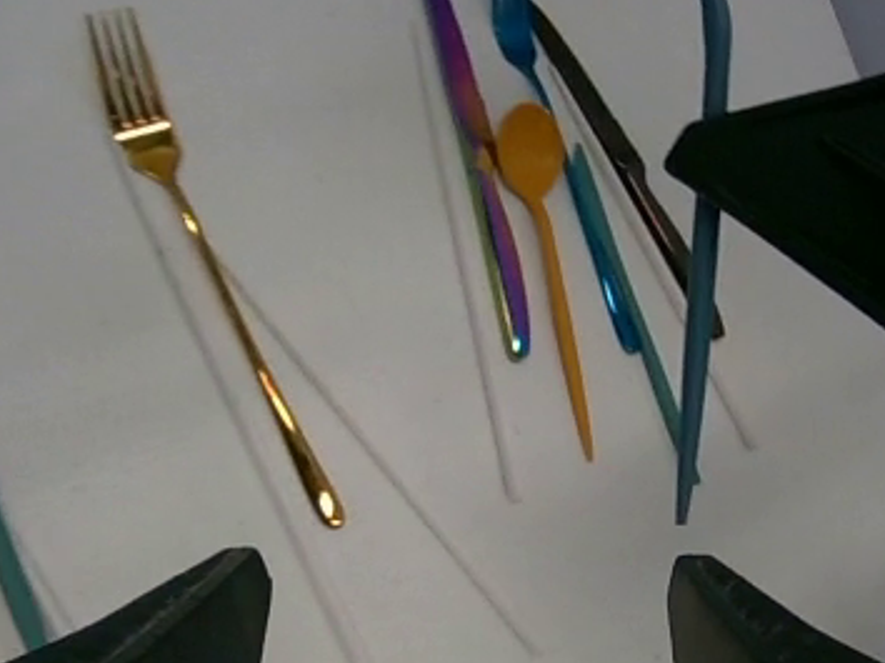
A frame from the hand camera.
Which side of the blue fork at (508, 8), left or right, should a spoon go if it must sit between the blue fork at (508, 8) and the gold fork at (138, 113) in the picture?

left

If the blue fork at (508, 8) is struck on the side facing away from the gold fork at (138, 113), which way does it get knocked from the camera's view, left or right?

left

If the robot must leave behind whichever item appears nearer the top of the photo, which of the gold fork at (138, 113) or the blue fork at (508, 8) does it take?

the gold fork

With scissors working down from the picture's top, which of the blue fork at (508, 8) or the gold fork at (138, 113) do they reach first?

the blue fork

